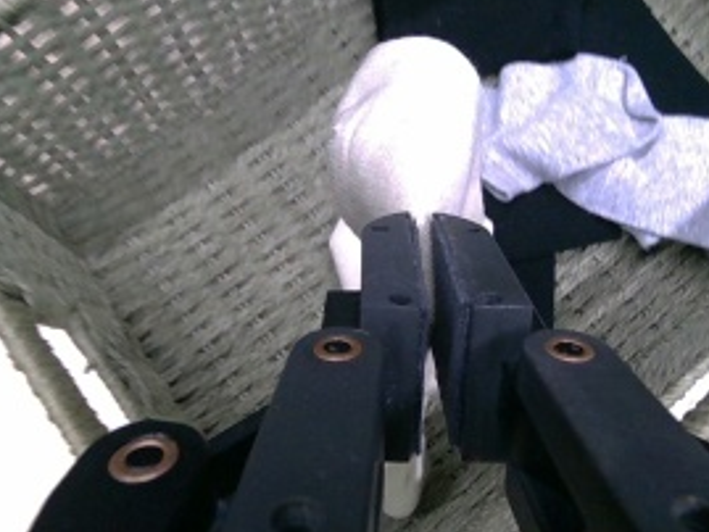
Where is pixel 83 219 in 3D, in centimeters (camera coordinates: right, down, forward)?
(-14.1, -2.4, 30.5)

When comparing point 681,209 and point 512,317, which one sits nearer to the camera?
point 512,317

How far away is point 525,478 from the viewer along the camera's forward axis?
0.079 meters

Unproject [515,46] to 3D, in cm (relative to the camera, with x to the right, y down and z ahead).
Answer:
(8.8, -12.1, 30.8)

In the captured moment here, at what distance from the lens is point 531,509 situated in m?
0.075

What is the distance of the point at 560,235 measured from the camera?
28.0cm

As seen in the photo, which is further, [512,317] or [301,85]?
[301,85]

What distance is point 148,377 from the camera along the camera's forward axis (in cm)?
25.6

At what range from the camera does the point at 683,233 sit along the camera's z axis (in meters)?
0.267

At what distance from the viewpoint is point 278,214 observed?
302 mm

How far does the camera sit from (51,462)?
11.15 inches

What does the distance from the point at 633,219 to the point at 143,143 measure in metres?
0.255

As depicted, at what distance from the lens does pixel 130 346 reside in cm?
26.6

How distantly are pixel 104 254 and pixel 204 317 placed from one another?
6.3 cm

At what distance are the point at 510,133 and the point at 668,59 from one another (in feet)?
0.363

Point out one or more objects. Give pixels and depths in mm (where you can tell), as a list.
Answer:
- cream sock [412, 117]
- grey sock [628, 146]: 269 mm

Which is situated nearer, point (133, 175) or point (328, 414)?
point (328, 414)

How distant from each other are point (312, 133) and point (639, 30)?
0.192 m
